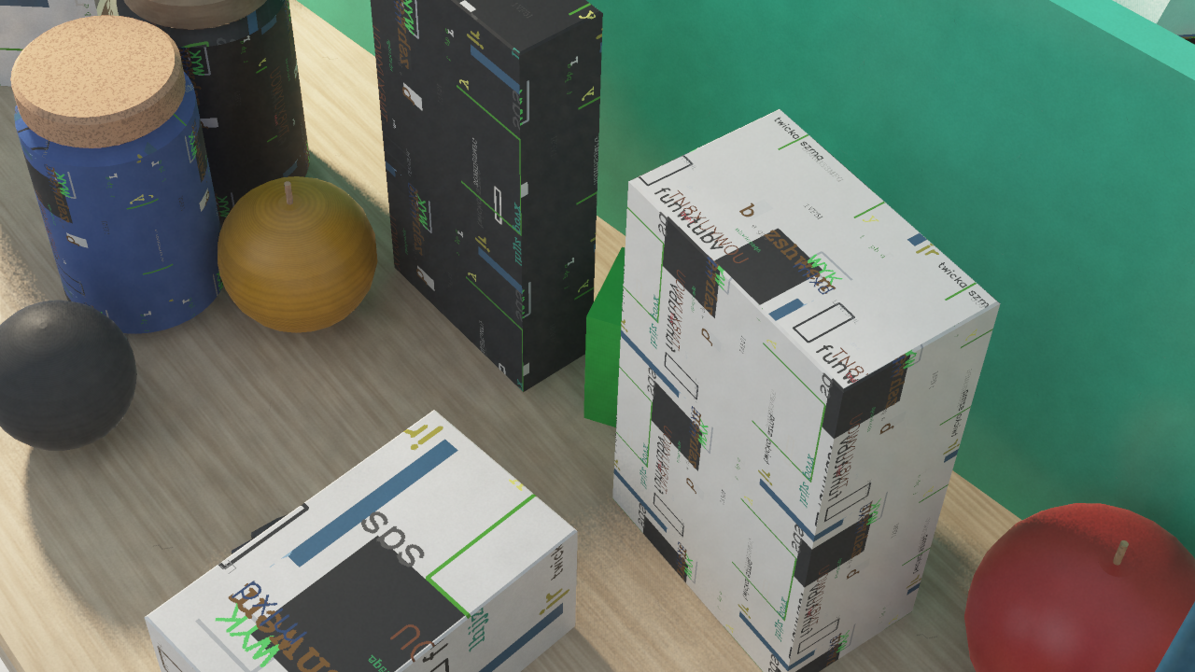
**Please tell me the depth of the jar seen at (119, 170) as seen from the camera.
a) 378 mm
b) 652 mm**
b)

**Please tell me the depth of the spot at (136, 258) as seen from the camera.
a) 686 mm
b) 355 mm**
a)

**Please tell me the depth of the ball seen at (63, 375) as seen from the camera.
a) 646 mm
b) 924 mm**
a)

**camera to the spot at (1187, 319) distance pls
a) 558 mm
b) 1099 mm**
a)

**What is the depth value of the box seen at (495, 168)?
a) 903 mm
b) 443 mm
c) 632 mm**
c)

